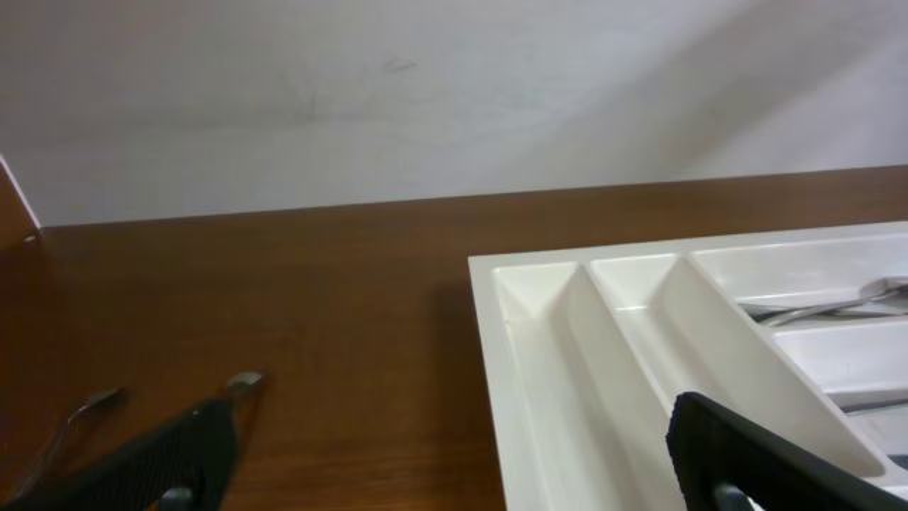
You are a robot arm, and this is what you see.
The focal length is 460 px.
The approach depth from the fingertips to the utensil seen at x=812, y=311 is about 23.9 centimeters.
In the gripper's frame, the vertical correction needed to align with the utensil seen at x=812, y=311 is 12.8 centimeters down.
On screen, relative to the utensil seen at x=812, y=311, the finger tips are lower.
